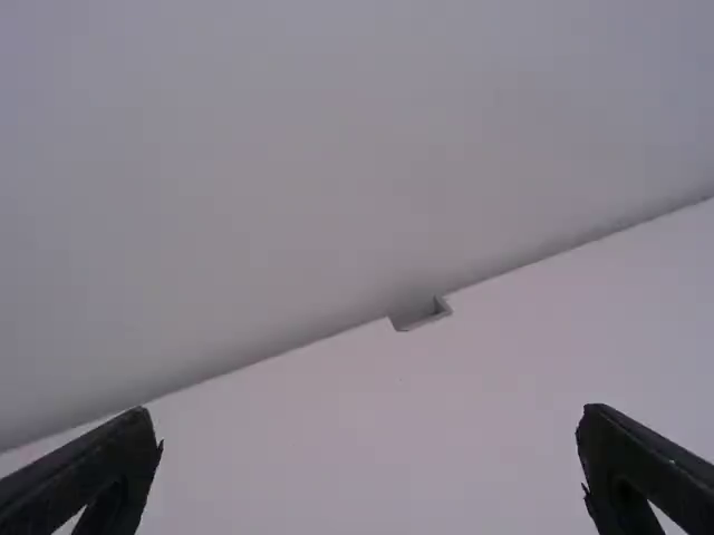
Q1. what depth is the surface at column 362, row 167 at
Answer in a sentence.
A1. In camera coordinates, the surface at column 362, row 167 has a depth of 0.414 meters.

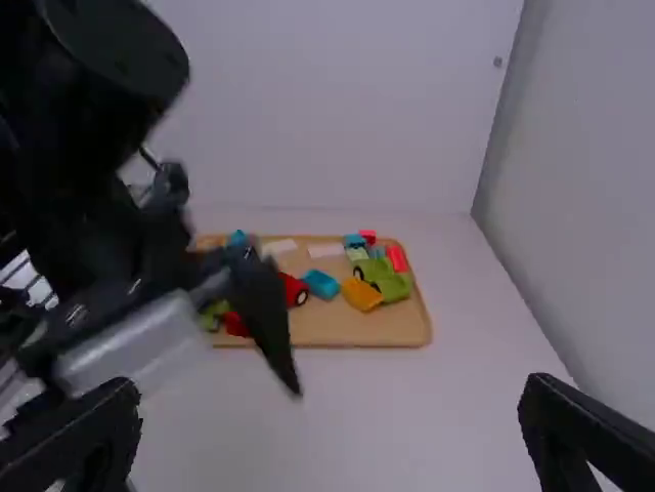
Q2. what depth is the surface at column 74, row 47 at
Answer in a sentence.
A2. In camera coordinates, the surface at column 74, row 47 has a depth of 0.140 meters.

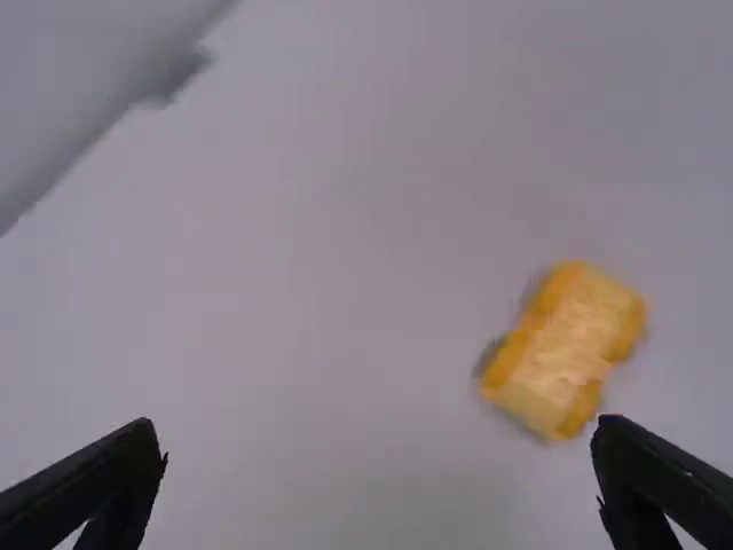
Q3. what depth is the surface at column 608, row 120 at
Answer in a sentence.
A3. In camera coordinates, the surface at column 608, row 120 has a depth of 0.301 meters.

